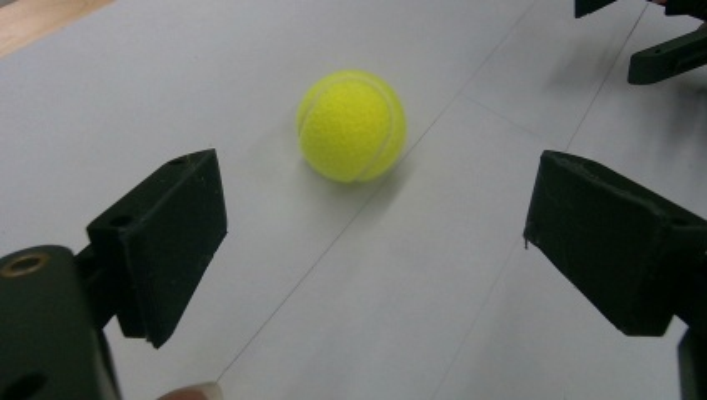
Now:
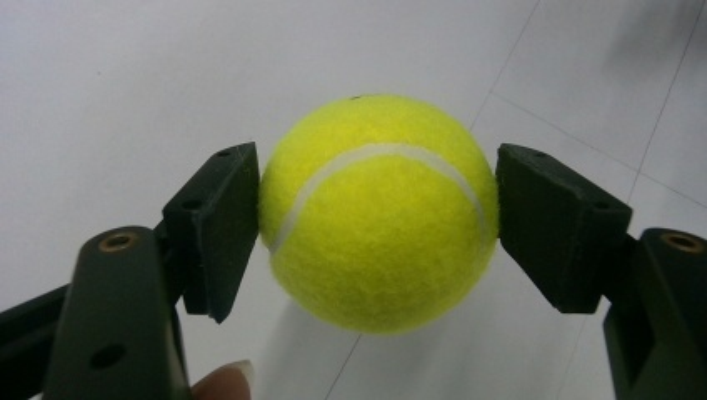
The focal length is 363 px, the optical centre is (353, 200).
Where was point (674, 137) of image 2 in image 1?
[594, 134]
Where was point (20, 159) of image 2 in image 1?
[137, 97]
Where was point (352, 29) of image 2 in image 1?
[366, 50]
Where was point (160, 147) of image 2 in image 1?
[228, 100]
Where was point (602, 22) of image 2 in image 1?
[543, 62]
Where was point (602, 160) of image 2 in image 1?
[538, 142]
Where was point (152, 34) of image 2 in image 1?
[233, 40]
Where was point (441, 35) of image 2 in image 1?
[426, 59]
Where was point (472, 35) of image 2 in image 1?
[449, 61]
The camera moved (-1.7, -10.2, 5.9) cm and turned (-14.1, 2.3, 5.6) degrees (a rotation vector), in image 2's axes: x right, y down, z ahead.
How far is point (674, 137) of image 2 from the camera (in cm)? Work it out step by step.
Match in image 1: (594, 134)
Lens distortion: small
Corrected for the turn = (594, 134) rotated by (14.1, -2.3, -5.6) degrees = (581, 14)
Disparity in y = 14 − 137 = -123 px
Pixels from centre = 14 − 200 = -186 px
Depth = (focal length × move down − pixels from centre × move ahead) ÷ disparity = (363 × (-10.2) − (-186) × 5.9) ÷ (-123) = (-3702.6 − (-1097.4)) ÷ (-123) = -2605.2 ÷ (-123) = 21.2 cm
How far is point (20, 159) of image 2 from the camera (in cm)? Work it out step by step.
Match in image 1: (137, 97)
Lens distortion: small
Corrected for the turn = (137, 97) rotated by (14.1, -2.3, -5.6) degrees = (78, 13)
Disparity in y = 13 − 159 = -146 px
Pixels from centre = 13 − 200 = -187 px
Depth = (focal length × move down − pixels from centre × move ahead) ÷ disparity = (363 × (-10.2) − (-187) × 5.9) ÷ (-146) = (-3702.6 − (-1103.3)) ÷ (-146) = -2599.3 ÷ (-146) = 17.8 cm
